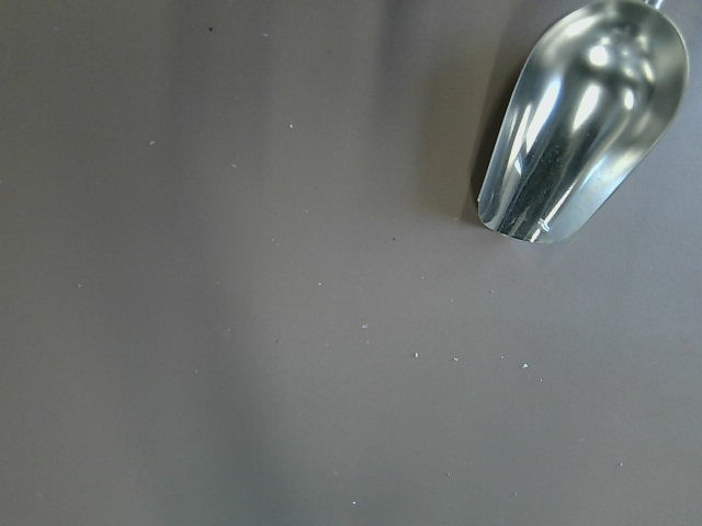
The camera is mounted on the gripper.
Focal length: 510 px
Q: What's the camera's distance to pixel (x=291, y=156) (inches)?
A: Around 12.4 in
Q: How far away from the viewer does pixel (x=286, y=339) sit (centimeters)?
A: Around 33.9 cm
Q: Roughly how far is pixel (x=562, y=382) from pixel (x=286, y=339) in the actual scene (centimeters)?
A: Around 20.3 cm
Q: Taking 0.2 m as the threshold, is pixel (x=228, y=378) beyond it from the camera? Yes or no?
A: Yes
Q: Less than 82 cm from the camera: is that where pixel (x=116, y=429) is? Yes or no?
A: Yes
